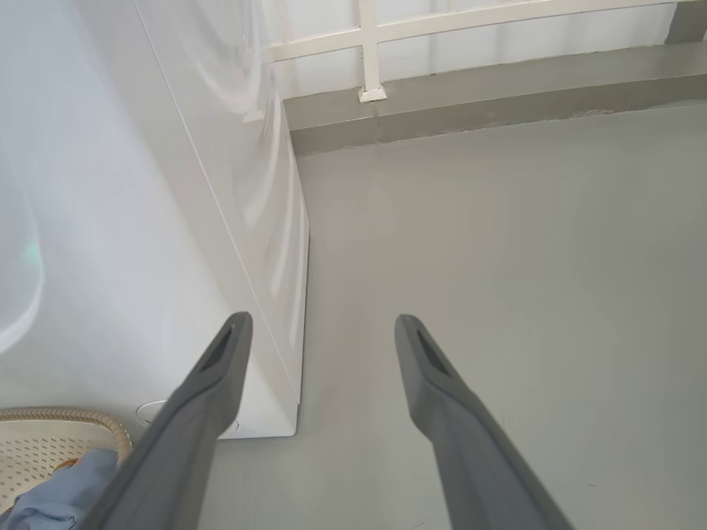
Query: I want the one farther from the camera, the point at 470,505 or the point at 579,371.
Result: point at 579,371
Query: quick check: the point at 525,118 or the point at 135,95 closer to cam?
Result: point at 135,95
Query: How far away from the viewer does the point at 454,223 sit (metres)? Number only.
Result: 0.687
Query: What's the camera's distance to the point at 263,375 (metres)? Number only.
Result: 0.315
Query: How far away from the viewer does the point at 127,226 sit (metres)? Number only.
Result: 0.190
